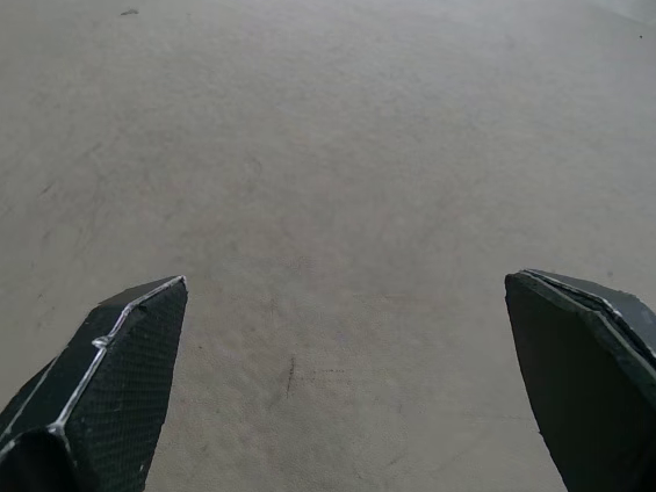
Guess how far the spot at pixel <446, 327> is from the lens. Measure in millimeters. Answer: ~147 millimeters
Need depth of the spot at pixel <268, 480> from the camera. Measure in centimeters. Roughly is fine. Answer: ~12 centimeters
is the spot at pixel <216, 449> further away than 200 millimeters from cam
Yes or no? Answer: no
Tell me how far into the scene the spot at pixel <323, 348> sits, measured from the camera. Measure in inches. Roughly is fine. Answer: ~6 inches
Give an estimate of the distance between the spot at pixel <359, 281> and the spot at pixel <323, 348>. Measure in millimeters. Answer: ~27 millimeters
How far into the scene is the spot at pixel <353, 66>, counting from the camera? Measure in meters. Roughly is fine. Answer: ~0.22 meters
